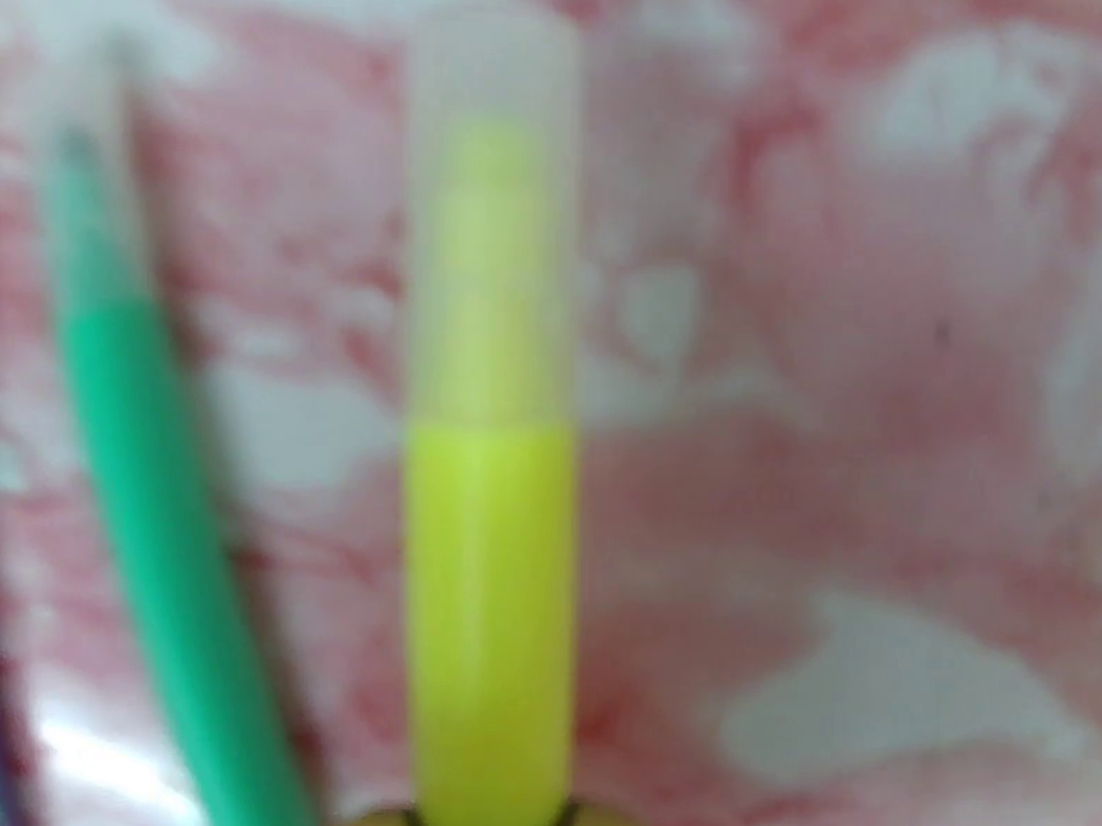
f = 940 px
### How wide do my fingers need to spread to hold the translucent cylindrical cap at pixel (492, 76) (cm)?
The translucent cylindrical cap at pixel (492, 76): about 1.3 cm.

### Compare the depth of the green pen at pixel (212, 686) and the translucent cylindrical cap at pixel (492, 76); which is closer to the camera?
Going with the translucent cylindrical cap.

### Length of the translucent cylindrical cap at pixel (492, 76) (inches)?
It's about 1.4 in long.

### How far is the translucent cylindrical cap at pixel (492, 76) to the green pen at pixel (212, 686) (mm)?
Approximately 82 mm.

